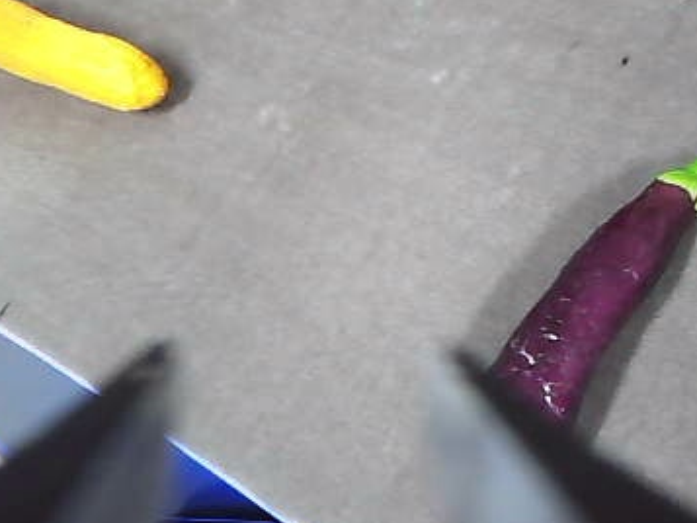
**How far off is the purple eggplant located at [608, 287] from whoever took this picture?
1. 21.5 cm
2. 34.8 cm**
2. 34.8 cm

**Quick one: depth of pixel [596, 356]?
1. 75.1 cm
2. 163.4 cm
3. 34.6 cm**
3. 34.6 cm

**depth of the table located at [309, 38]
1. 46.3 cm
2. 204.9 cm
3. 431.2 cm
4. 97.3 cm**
1. 46.3 cm

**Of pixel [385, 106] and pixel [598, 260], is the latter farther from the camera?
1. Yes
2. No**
2. No

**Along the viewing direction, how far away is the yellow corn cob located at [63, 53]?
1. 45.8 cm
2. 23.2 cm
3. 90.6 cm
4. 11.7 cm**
1. 45.8 cm

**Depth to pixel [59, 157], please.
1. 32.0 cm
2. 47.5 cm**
2. 47.5 cm

